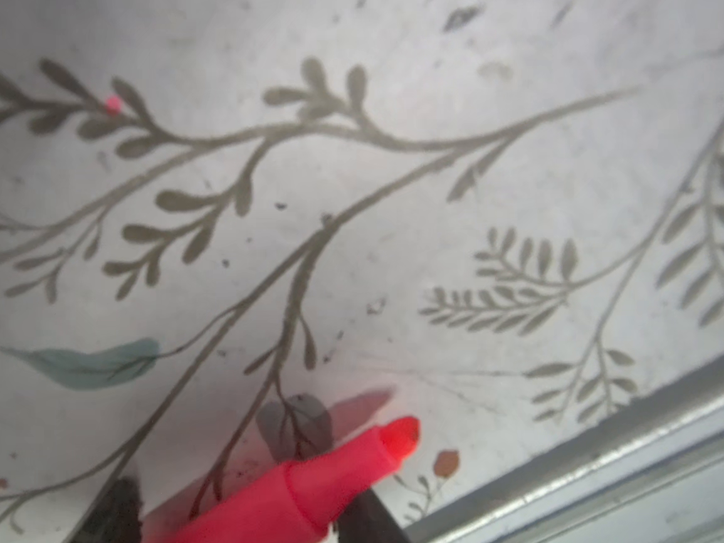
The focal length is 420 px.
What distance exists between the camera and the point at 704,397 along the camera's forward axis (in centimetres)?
10.5

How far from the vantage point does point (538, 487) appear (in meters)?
0.110

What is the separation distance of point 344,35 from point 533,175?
35mm

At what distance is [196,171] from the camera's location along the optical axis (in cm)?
5.8

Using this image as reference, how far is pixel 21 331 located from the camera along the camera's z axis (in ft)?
0.202

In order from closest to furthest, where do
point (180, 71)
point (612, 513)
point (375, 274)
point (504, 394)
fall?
point (180, 71) → point (375, 274) → point (504, 394) → point (612, 513)

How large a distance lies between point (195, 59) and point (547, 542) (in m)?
0.130

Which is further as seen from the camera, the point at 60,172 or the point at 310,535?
the point at 310,535

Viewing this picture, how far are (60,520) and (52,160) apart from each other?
8.3 cm

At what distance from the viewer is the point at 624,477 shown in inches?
4.48

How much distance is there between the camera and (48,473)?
78mm

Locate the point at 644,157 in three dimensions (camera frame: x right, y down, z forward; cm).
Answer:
(4.0, -1.6, 7.6)

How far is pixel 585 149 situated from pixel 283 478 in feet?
0.244

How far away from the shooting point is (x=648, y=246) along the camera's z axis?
8.4cm

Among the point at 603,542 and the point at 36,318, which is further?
the point at 603,542

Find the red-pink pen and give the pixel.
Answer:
(331, 469)

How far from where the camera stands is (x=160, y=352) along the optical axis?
2.77 inches

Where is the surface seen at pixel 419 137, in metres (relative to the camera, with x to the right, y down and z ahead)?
(0.007, -0.018, 0.065)
